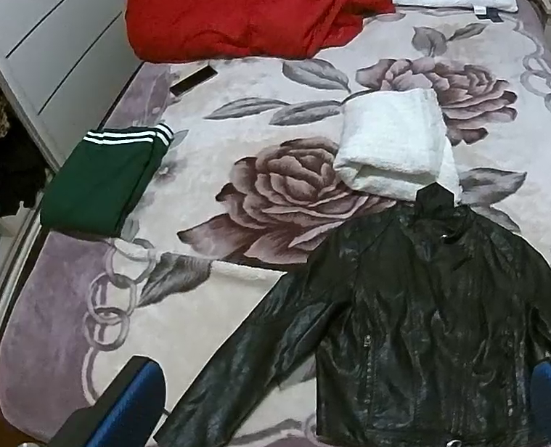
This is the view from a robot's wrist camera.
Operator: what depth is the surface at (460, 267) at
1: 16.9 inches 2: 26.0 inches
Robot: 2
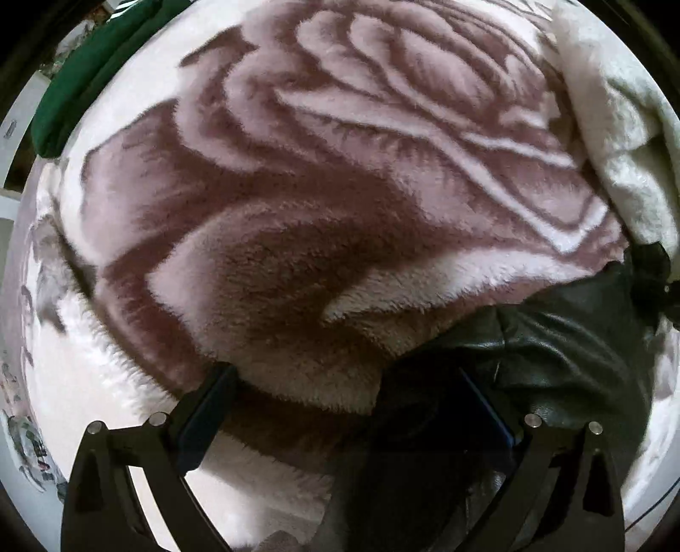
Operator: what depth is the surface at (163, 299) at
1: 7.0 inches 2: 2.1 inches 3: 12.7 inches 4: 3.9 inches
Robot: 4
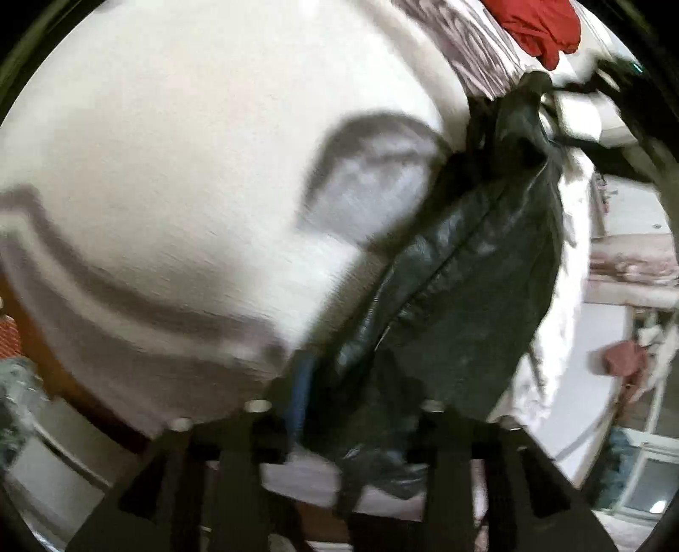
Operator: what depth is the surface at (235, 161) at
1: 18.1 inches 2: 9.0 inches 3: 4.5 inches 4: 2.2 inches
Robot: 3
